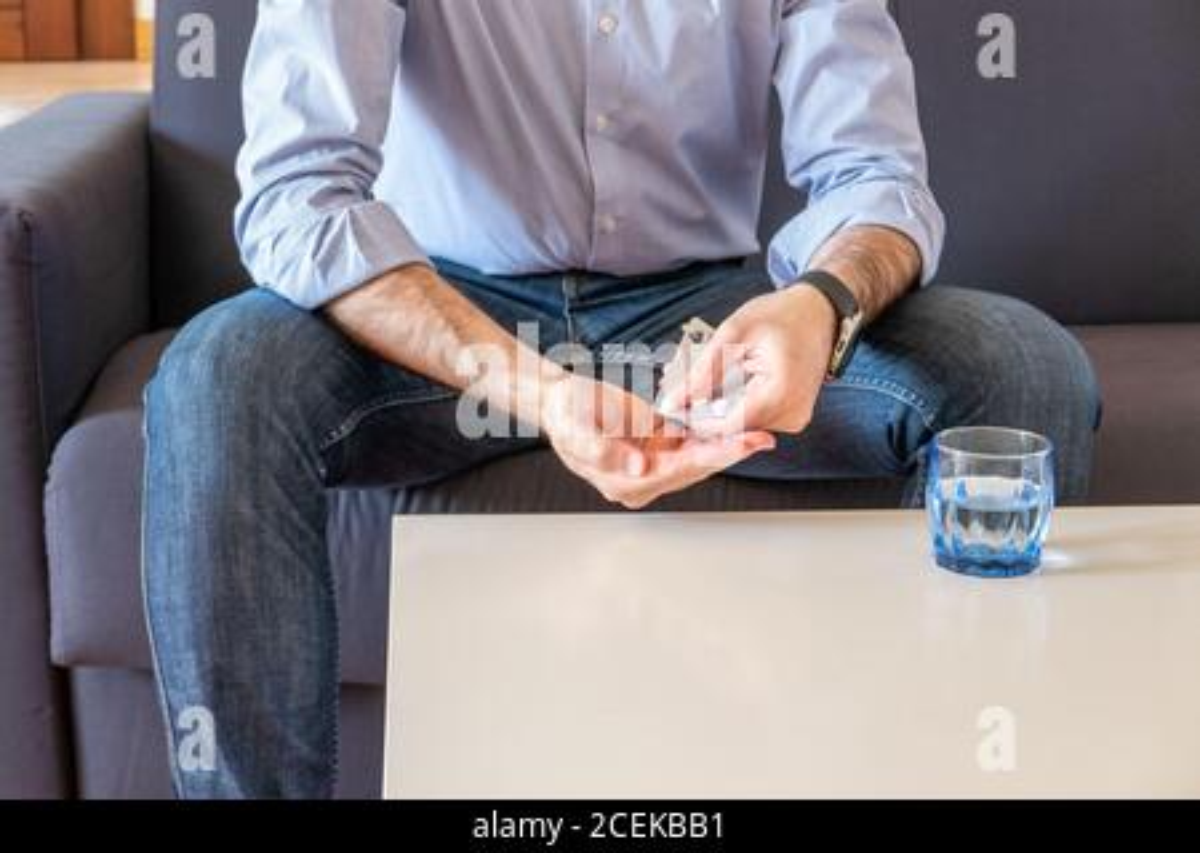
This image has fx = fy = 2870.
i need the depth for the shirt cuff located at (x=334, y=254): Its depth is about 2.28 metres.
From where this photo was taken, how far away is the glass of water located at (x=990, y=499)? I'd say 1.97 metres.
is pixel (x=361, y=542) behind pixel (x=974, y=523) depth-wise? Yes.
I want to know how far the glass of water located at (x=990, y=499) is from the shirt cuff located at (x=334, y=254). They're about 0.60 metres apart.
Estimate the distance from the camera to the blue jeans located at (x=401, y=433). It's 2.35 metres away.
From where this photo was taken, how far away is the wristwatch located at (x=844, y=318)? It's 2.24 metres away.
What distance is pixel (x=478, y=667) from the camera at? It's about 1.82 metres away.
